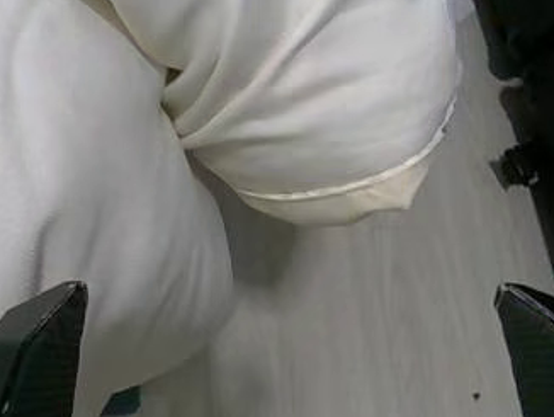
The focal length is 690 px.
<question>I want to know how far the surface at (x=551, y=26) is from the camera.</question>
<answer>78.8 cm</answer>
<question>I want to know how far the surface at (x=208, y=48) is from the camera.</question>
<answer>19.1 cm</answer>
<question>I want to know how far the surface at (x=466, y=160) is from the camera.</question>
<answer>83.1 cm</answer>
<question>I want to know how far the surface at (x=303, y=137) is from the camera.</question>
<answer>22.4 cm</answer>
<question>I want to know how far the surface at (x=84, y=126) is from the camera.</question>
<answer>15.8 cm</answer>
